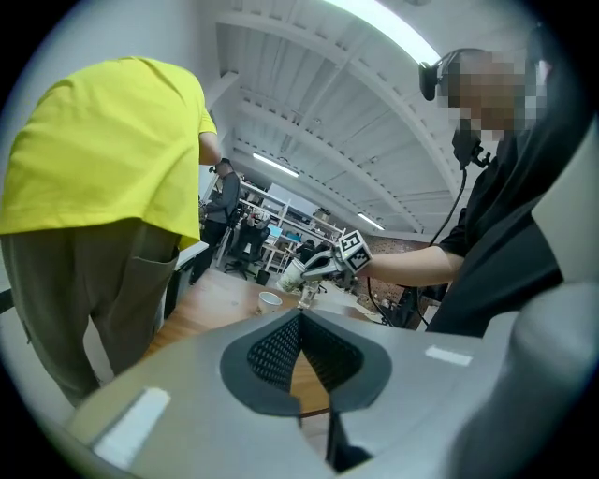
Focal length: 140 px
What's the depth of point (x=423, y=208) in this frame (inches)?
approximately 104.7 in
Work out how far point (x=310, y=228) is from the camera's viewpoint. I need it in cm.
approximately 409.4 cm
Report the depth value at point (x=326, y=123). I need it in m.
approximately 1.841 m
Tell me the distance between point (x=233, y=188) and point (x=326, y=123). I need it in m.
approximately 1.748 m
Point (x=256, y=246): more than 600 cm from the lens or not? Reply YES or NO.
NO
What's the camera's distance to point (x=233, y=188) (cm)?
approximately 143.6 cm
